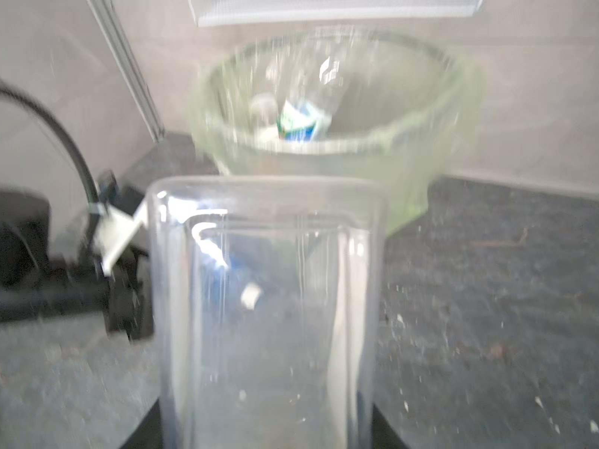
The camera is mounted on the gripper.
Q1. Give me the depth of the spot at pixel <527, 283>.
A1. 44 cm

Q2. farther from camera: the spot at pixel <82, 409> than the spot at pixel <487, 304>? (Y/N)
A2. N

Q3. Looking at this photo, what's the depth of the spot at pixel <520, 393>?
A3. 35 cm

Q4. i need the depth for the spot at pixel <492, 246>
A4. 48 cm

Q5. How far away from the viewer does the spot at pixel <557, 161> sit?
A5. 55 cm

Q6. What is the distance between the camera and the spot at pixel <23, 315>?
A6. 20 cm

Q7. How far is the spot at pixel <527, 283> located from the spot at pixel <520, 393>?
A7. 16 cm

